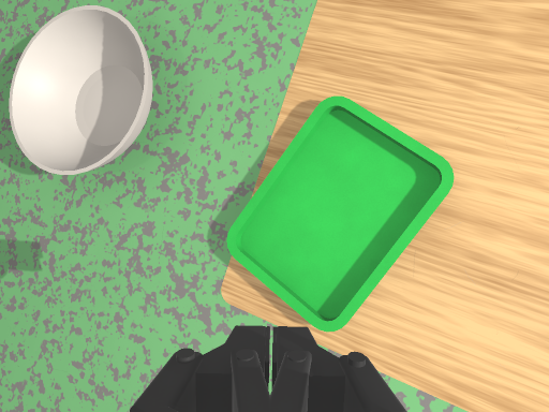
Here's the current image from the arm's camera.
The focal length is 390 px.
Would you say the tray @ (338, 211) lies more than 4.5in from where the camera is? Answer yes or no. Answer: Yes
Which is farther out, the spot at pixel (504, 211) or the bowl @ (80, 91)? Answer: The bowl @ (80, 91)
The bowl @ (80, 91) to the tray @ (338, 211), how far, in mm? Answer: 235mm
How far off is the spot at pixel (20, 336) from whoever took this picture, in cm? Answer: 32cm
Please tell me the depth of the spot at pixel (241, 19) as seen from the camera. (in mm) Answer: 287mm
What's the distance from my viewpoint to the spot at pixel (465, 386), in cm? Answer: 22cm
